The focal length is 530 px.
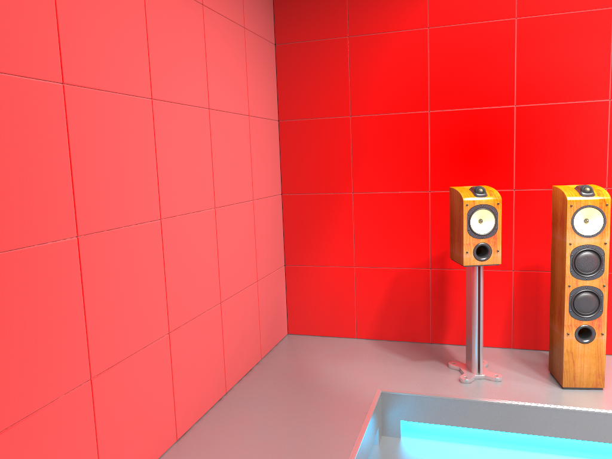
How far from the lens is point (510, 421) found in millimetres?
2623

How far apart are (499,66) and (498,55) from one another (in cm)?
6

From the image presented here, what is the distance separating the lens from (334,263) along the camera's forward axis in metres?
3.61

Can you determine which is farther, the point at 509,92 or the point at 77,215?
the point at 509,92

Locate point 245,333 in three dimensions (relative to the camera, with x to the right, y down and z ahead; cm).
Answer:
(-35, 60, 309)

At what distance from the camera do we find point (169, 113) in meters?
2.31

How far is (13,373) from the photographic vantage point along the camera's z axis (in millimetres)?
1528

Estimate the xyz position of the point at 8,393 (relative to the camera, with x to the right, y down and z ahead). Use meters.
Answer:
(-0.85, 0.47, 1.51)

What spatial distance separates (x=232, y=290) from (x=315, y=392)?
2.32 ft

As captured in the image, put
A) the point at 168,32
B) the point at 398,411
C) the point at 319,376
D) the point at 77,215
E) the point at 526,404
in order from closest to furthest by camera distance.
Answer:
the point at 77,215 < the point at 168,32 < the point at 526,404 < the point at 398,411 < the point at 319,376

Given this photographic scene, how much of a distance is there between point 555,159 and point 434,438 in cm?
174

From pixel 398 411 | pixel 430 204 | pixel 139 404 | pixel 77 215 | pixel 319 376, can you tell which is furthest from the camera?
pixel 430 204

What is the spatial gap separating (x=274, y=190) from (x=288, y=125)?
1.51 feet

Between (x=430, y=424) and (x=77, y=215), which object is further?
(x=430, y=424)

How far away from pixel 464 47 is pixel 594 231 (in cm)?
133

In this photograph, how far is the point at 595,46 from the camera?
2.98 m

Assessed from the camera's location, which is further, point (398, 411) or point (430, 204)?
point (430, 204)

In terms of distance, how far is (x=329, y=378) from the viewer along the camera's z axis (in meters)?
3.00

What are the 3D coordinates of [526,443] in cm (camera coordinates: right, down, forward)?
(113, 109, 271)

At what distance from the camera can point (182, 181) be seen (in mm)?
2414

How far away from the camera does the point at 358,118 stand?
3434 mm

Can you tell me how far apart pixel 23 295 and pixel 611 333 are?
10.3ft

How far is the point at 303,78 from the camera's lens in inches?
138
